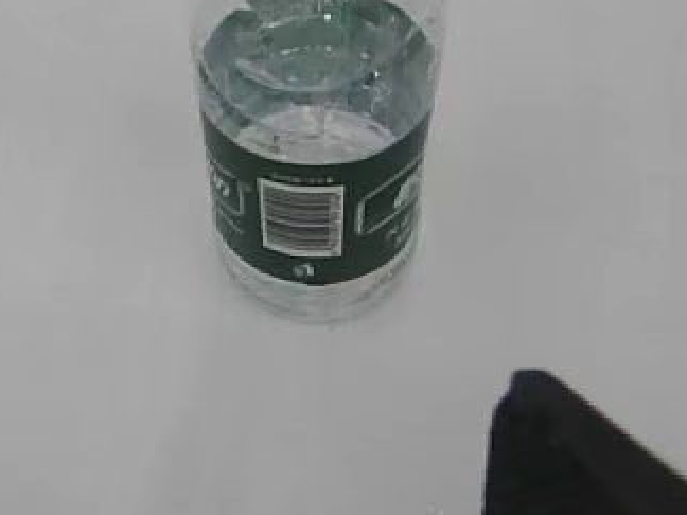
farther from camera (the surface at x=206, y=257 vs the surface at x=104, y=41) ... surface at x=104, y=41
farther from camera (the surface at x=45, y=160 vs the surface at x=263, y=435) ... surface at x=45, y=160
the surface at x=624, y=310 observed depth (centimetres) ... 32
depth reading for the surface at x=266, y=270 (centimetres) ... 29
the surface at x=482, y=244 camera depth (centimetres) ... 33
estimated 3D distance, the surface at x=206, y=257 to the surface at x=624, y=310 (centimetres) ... 13
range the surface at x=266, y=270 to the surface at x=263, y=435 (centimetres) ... 5
